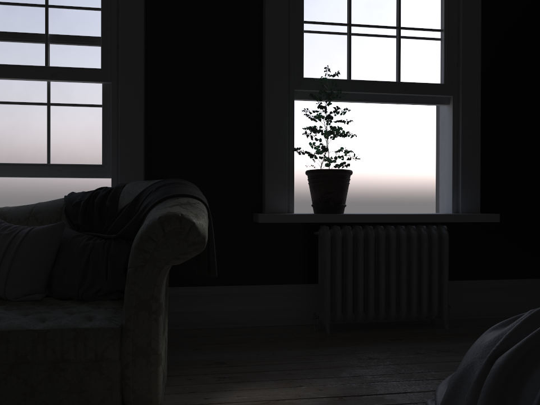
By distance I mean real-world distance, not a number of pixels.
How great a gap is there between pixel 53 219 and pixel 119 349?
1230mm

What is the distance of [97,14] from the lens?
3.78m

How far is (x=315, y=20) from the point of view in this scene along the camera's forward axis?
406cm

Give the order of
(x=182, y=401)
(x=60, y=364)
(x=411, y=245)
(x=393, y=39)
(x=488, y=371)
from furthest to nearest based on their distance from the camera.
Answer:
(x=393, y=39) > (x=411, y=245) > (x=182, y=401) > (x=60, y=364) > (x=488, y=371)

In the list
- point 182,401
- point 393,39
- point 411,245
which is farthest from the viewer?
point 393,39

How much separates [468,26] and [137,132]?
2.86 metres

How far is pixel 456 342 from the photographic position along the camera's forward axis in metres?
3.57

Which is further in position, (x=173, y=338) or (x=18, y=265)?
(x=173, y=338)

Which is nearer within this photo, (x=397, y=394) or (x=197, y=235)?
(x=197, y=235)

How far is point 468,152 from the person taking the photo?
4224 millimetres

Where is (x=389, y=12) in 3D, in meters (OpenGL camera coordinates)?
(0.99, 1.58, -4.17)

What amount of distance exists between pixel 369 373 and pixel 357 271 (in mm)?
1040

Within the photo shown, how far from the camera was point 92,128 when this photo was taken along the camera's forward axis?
3.82 metres

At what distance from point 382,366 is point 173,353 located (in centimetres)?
134

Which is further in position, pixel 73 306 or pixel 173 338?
pixel 173 338

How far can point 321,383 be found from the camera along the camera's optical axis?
2.73 metres

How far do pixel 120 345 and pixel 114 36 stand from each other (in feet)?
8.08

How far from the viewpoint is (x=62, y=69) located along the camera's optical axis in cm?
371

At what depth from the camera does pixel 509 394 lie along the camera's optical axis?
1541mm

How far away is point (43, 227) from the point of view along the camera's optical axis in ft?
9.29

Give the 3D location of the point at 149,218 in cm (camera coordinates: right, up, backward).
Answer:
(-58, -8, -240)

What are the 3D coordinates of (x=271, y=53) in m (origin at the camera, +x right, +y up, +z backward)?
(0.01, 1.17, -3.94)

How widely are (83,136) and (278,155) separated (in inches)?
59.2
